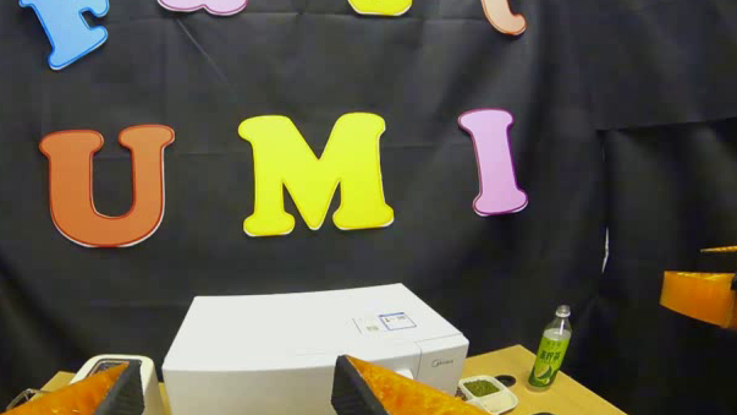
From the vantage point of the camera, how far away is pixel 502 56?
96.4cm

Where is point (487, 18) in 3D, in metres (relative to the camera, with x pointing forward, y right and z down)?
(0.951, 0.376, -0.572)

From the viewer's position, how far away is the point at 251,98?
779 mm

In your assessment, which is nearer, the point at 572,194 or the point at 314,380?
the point at 314,380

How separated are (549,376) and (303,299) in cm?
51.8

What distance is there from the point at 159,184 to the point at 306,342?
0.490 metres

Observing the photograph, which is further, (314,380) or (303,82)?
(303,82)

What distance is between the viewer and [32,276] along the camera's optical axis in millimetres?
585

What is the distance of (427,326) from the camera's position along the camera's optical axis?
1.728ft

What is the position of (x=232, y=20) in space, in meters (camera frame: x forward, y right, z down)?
(0.747, -0.275, -0.481)

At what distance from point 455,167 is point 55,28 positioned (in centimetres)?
101.9

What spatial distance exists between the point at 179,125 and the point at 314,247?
41.9 cm

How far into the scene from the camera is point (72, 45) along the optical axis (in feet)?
2.004

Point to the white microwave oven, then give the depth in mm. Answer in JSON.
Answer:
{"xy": [307, 373], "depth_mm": 423}

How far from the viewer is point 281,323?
1.730 ft

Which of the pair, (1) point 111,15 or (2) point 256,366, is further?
(1) point 111,15

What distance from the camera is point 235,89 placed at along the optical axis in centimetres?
76.5

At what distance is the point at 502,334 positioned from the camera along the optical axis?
0.982 m
